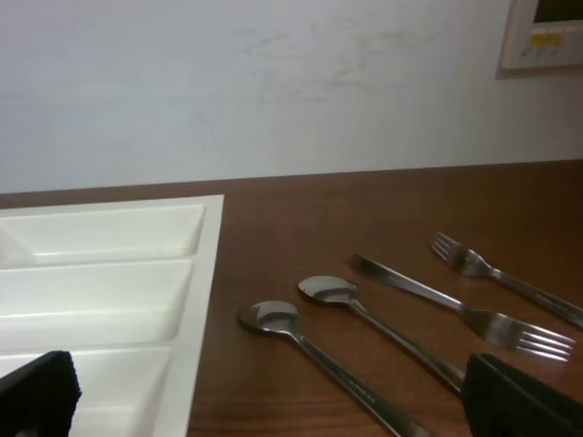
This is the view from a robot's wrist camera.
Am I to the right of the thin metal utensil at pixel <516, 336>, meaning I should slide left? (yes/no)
no
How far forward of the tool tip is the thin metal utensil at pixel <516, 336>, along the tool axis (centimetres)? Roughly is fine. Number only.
18
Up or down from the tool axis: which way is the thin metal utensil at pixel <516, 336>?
down
